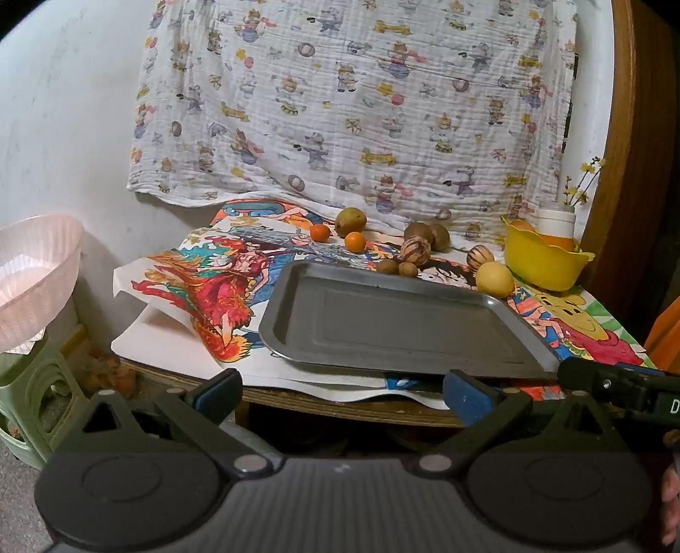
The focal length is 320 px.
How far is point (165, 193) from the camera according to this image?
2.004 feet

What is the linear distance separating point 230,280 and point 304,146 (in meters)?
0.368

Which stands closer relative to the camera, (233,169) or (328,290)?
(328,290)

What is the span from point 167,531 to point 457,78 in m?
0.718

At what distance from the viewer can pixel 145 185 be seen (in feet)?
1.986

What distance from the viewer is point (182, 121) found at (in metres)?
0.541

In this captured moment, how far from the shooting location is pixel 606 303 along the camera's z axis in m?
0.568

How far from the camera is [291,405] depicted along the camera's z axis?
0.218 meters

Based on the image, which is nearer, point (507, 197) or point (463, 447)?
point (463, 447)

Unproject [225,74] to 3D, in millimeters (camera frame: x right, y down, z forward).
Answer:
(-247, -464, 508)

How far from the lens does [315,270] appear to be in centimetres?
39.4

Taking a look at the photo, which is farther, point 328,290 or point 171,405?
point 328,290

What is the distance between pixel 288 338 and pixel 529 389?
228 millimetres

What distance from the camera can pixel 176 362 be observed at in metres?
0.211

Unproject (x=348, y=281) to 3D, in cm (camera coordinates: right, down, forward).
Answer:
(0.6, -1.7, 39.8)

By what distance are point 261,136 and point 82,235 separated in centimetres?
50.1

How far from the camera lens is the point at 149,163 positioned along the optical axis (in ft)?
1.917
